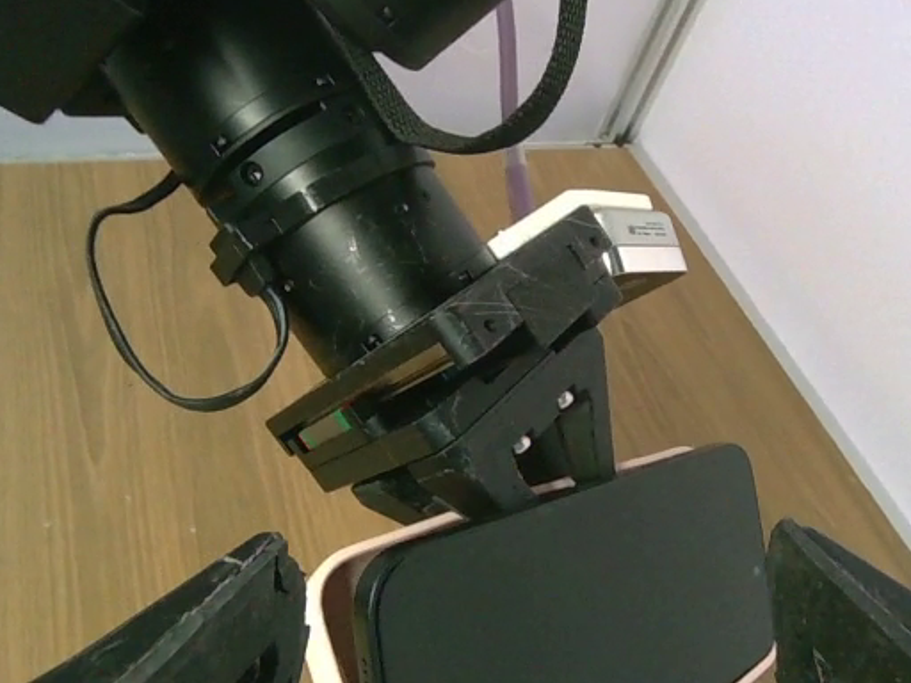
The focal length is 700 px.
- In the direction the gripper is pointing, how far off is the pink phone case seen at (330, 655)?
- 24 millimeters
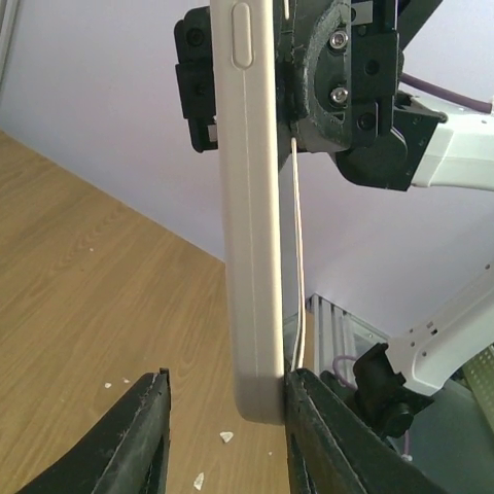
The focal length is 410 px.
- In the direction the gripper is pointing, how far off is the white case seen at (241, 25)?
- 19 millimeters
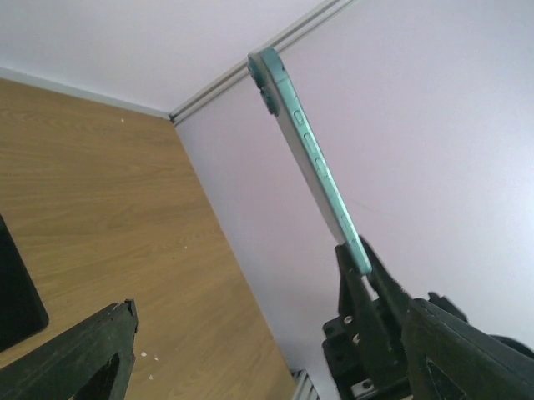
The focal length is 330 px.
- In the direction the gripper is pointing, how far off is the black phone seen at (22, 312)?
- 185 millimeters
